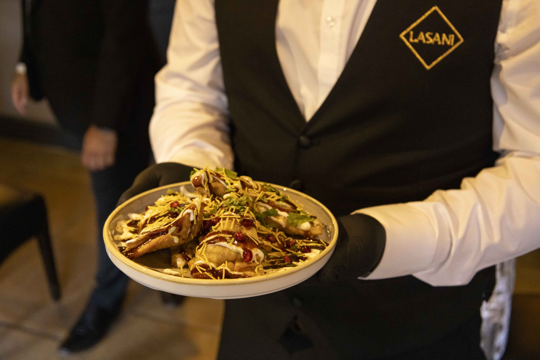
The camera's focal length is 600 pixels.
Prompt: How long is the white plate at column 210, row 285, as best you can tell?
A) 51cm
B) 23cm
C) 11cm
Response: B

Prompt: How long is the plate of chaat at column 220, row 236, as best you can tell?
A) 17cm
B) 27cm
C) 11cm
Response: B

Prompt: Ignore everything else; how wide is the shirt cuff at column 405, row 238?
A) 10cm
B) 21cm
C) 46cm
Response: A

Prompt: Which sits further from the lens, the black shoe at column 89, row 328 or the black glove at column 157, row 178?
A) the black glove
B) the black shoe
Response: B

